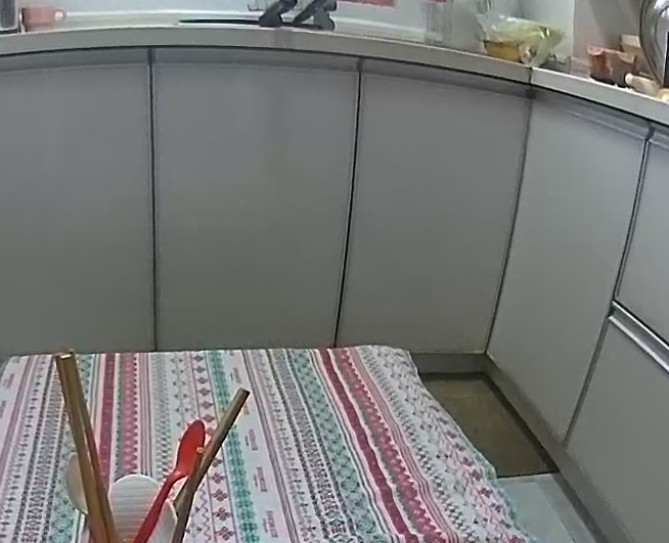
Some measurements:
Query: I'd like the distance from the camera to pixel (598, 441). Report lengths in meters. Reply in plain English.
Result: Looking through the camera, pixel (598, 441) is about 1.123 meters away.
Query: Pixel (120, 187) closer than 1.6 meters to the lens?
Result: yep
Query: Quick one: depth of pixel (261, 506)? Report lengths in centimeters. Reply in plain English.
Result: Seen from the camera, pixel (261, 506) lies at a depth of 62.2 centimeters.
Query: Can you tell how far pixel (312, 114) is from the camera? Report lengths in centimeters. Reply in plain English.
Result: Measured from the camera, pixel (312, 114) is 123.4 centimeters away.
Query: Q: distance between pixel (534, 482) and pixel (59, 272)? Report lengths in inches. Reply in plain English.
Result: The Euclidean distance from pixel (534, 482) to pixel (59, 272) measures 43.0 inches.
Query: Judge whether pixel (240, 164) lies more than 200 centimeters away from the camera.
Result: nope
